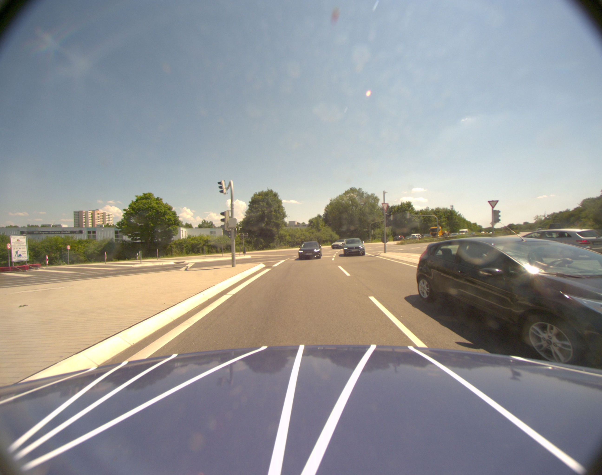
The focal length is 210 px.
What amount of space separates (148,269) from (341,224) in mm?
49201

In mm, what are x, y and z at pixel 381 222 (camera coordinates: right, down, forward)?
(25233, -5454, 67637)

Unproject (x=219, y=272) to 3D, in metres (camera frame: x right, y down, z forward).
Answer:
(-4.33, 1.73, 11.06)

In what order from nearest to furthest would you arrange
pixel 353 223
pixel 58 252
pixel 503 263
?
1. pixel 503 263
2. pixel 58 252
3. pixel 353 223

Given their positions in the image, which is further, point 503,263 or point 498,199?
point 498,199

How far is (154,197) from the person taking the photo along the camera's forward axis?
128 feet

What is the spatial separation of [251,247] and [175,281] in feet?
115

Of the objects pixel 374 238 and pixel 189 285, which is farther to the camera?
pixel 374 238

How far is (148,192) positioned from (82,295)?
37.7m

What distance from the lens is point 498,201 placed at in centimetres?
1888

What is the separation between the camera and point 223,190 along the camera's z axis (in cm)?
1701

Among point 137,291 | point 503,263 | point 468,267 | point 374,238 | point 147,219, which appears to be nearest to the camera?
point 503,263

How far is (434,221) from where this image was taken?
75.0 m

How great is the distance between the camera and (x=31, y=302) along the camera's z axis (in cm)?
671

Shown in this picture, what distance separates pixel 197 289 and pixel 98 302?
2587 millimetres

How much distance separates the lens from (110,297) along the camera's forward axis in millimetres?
6774

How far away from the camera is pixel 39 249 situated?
31796mm

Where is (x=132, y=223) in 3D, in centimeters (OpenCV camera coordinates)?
(-2837, -283, 3537)

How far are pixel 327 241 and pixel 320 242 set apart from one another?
74.1 inches

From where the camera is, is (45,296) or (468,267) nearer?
(468,267)

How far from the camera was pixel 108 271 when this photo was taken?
18060 millimetres

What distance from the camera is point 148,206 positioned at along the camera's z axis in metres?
34.8

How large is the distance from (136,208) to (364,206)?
49.1 meters
